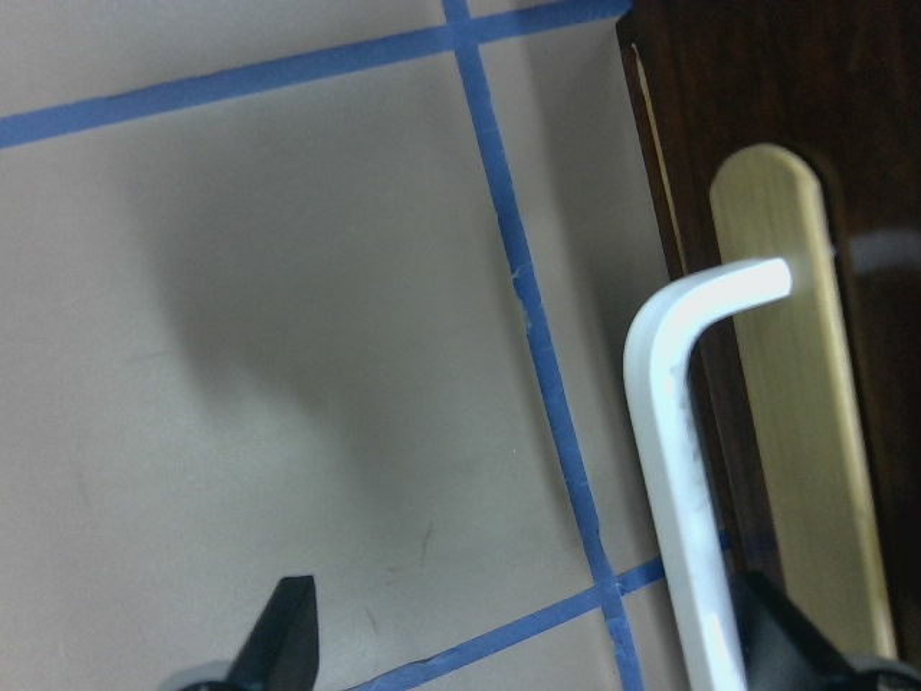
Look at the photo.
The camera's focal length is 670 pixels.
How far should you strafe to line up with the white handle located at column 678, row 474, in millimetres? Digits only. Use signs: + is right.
+48
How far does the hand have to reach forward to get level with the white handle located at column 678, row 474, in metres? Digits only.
0.032
